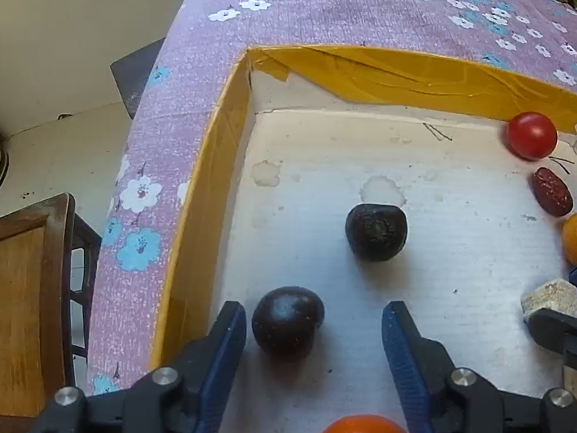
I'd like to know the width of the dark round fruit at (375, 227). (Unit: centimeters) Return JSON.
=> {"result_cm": 2.5}
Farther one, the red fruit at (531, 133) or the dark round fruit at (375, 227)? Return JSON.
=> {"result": "red fruit"}
